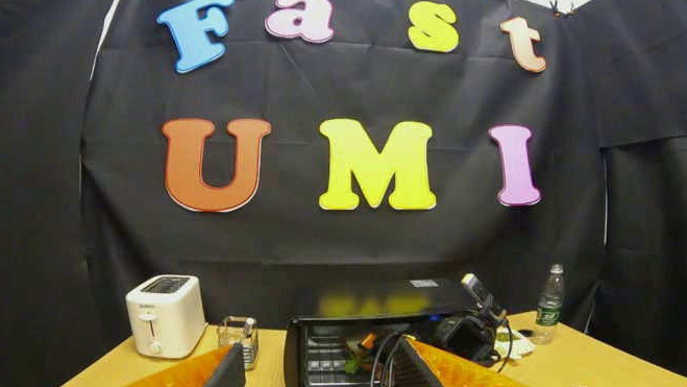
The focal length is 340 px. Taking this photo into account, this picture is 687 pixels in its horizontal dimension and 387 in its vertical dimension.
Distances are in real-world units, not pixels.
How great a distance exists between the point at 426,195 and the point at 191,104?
0.730 m

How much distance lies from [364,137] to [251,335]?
62.6 cm

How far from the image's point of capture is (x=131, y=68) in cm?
82.7

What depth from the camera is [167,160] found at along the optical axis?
0.833 meters

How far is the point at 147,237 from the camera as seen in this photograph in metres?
0.804

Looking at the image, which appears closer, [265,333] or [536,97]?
[265,333]

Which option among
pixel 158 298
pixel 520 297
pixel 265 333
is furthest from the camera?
pixel 520 297

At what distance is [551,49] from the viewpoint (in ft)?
3.271

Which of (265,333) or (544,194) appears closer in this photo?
(265,333)

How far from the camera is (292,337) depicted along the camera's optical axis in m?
0.417

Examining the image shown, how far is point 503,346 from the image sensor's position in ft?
1.855

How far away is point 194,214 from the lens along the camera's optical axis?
0.821 meters

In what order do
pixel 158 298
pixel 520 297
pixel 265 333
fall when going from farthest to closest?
pixel 520 297 → pixel 265 333 → pixel 158 298

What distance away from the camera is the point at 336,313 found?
1.464 feet

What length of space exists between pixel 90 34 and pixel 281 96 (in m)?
0.791

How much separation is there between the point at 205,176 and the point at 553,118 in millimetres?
1139

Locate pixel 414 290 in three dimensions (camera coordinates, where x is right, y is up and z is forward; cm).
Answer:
(13.1, -20.0, 57.6)

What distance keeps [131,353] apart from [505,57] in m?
1.432

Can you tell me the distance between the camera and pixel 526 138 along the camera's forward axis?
947 mm

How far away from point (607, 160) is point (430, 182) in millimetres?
769

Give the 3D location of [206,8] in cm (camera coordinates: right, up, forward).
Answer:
(-43.4, 69.3, 86.5)

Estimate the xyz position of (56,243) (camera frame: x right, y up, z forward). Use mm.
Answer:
(-853, -164, 708)
